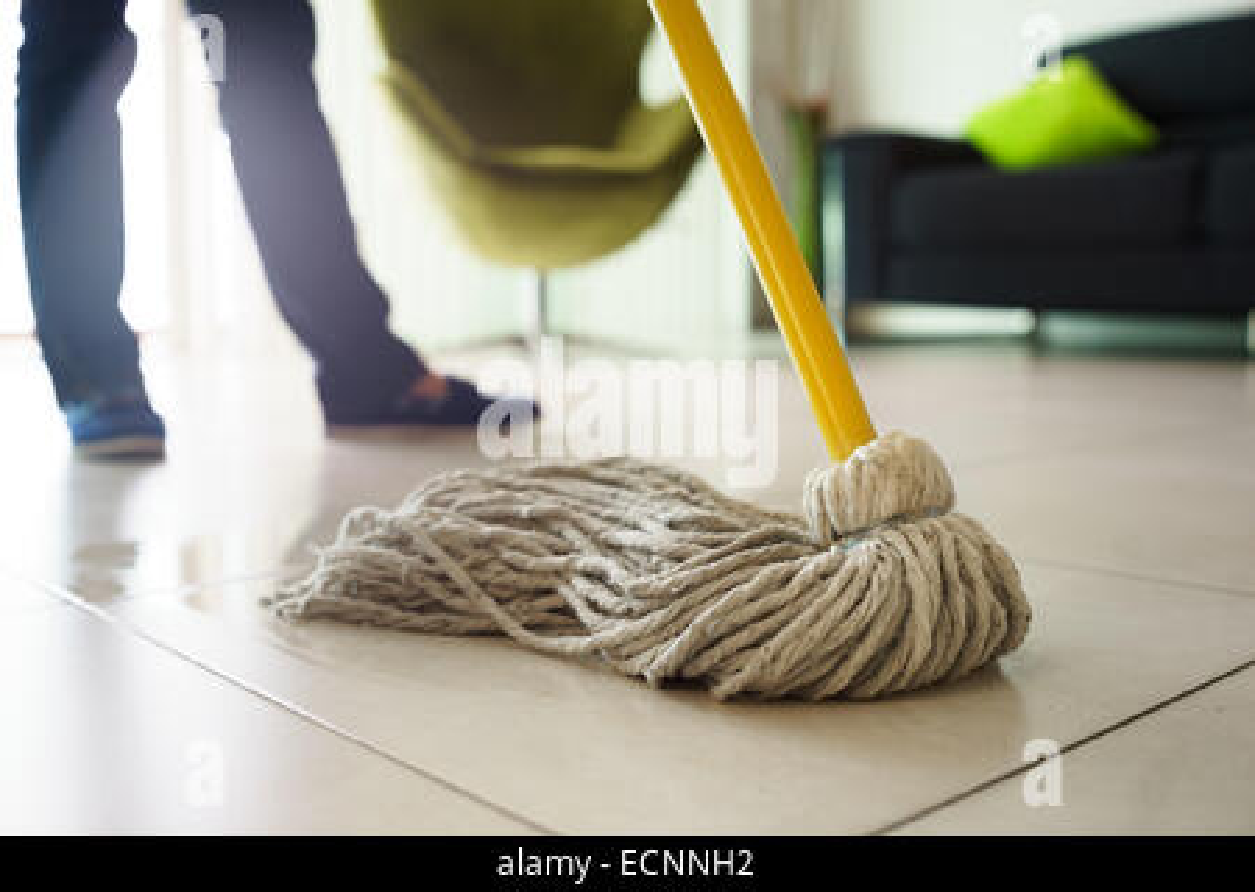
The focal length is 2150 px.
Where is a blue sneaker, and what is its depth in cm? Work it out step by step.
Location: (115, 430)
Edge pixels: (65, 419), (163, 436)
Size in pixels = sqrt((163 - 65)^2 + (436 - 419)^2) = 99 px
Real size: about 12.4 cm
Depth = focal length * real size / size in pixels = 2150 * 12.4 / 99 = 269.3 cm
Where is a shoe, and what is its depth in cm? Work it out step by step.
Location: (439, 411)
Edge pixels: (327, 419), (536, 405)
Size in pixels = sqrt((536 - 327)^2 + (419 - 405)^2) = 209 px
Real size: about 28.5 cm
Depth = focal length * real size / size in pixels = 2150 * 28.5 / 209 = 293.2 cm
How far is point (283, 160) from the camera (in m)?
2.806
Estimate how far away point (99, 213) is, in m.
2.710
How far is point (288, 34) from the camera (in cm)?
285.5
